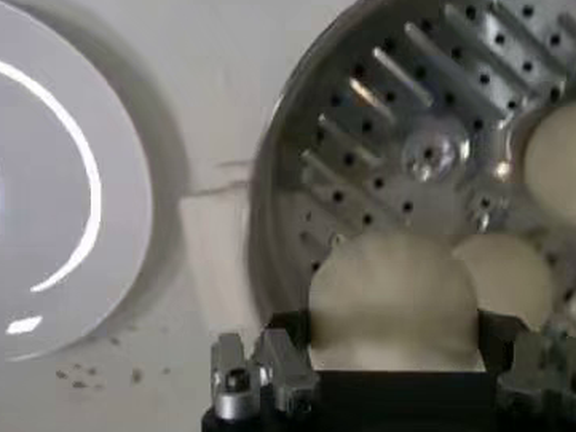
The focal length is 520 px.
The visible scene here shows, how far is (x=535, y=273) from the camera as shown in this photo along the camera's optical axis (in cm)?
30.7

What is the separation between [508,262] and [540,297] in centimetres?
3.0

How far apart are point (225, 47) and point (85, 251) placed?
21.9 cm

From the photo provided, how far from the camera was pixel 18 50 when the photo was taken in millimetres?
441

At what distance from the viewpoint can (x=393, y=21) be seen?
296 millimetres

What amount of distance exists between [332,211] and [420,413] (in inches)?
7.87

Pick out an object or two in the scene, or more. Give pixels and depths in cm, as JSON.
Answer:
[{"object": "steamer", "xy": [378, 78], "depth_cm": 31.0}]

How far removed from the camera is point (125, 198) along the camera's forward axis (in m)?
0.470

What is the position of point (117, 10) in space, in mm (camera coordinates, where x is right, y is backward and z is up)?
(-136, -441, 167)

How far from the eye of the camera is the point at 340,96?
1.031 ft

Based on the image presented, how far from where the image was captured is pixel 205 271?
0.298 m

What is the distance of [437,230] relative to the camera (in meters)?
0.336

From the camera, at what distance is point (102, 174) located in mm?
471

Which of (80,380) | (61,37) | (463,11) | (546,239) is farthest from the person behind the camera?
(80,380)

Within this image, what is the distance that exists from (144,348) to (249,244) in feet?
1.024

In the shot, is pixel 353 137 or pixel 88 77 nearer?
pixel 353 137

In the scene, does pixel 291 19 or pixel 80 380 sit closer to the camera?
pixel 291 19

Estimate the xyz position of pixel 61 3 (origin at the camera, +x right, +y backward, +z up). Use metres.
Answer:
(-0.178, -0.441, 0.170)
